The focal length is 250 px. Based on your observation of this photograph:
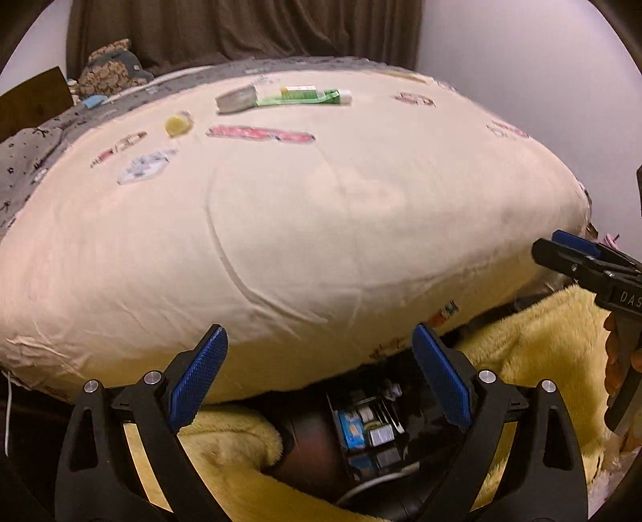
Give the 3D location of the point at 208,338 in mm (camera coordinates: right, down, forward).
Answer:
(-48, 34, 93)

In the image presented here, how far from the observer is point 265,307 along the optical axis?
0.159m

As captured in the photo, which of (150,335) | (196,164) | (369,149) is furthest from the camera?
(369,149)

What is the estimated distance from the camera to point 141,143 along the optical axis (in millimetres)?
275

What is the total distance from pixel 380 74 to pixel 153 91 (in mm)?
816

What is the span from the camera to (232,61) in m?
1.083

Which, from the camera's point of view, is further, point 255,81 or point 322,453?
point 255,81

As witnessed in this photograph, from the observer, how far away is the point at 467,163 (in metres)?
0.235

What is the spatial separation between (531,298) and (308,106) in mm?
603

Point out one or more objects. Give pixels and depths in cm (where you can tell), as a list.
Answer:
- flat round grey tin (236, 100): 29.8 cm
- green squeezy tube (299, 96): 34.1 cm
- long pink wrapper (259, 133): 25.3 cm
- fluffy yellow blanket (533, 353)
- big cream bed sheet (321, 221): 16.9 cm
- small yellow cap (178, 123): 25.5 cm

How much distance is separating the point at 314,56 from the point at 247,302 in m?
1.700

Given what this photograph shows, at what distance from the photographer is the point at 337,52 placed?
121.4cm

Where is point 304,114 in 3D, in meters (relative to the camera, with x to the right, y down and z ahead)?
(-0.023, -0.199, 0.300)

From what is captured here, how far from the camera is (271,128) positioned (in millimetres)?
262

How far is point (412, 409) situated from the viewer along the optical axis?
16.95 inches

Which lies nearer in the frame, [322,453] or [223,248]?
[223,248]

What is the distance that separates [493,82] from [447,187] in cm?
155.4

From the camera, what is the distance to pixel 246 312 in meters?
0.156
